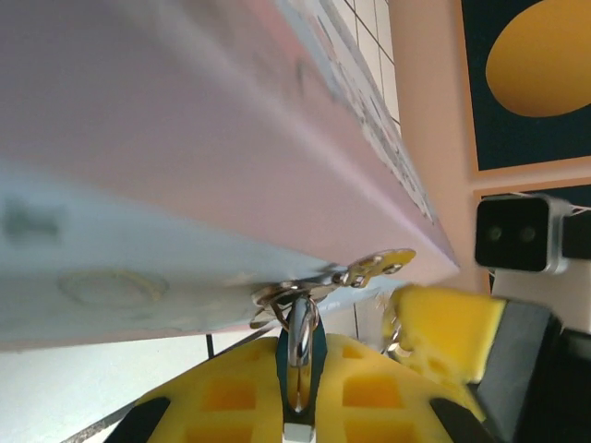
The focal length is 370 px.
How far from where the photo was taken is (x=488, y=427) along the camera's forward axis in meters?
0.137

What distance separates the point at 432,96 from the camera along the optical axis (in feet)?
2.060

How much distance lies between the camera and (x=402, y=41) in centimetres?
64.3

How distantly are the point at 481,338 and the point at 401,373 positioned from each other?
0.267ft

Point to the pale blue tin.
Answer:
(186,138)

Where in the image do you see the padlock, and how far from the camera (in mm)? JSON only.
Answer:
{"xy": [315, 358], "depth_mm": 78}

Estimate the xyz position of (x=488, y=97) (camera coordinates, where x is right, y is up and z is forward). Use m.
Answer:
(0.317, 0.206, 0.591)

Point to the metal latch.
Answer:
[305,294]

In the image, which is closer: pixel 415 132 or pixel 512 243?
pixel 512 243

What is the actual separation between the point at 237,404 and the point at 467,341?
0.342 ft

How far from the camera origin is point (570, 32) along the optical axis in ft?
1.767

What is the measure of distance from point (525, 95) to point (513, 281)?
1.622 ft

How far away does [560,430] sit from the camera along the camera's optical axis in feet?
0.469

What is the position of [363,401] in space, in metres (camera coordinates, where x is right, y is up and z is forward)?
(0.013, -0.033, 0.068)

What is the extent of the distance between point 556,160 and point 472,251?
18.6 centimetres

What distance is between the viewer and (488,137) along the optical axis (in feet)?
1.950

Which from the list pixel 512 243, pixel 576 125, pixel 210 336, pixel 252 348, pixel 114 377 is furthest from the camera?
pixel 576 125

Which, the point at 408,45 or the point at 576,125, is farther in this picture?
the point at 408,45

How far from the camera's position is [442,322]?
0.460 feet

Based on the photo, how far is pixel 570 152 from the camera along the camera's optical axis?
0.547 meters
